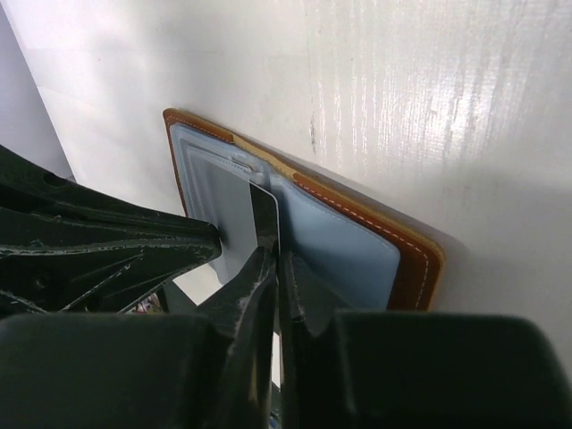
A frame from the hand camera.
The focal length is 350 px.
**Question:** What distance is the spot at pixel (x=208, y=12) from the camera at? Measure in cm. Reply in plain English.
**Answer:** Relative to the camera, the spot at pixel (x=208, y=12) sits at a depth of 13.6cm.

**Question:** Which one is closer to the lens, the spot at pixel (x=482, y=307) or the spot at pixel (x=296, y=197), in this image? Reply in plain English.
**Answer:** From the camera's viewpoint, the closer of the spot at pixel (x=482, y=307) and the spot at pixel (x=296, y=197) is the spot at pixel (x=482, y=307).

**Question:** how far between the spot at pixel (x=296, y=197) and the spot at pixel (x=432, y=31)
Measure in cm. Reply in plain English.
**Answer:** The spot at pixel (x=296, y=197) and the spot at pixel (x=432, y=31) are 6.5cm apart.

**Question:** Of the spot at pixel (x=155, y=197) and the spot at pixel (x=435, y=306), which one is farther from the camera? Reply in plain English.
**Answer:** In terms of distance to the camera, between the spot at pixel (x=435, y=306) and the spot at pixel (x=155, y=197) the larger belongs to the spot at pixel (x=155, y=197).

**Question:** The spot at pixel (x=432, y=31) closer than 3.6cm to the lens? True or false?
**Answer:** false

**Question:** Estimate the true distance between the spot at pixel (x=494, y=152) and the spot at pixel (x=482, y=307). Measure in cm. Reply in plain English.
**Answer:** The Euclidean distance from the spot at pixel (x=494, y=152) to the spot at pixel (x=482, y=307) measures 4.3cm.

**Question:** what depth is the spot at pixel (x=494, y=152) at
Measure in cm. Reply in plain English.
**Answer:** The camera sees the spot at pixel (x=494, y=152) at a depth of 7.7cm.

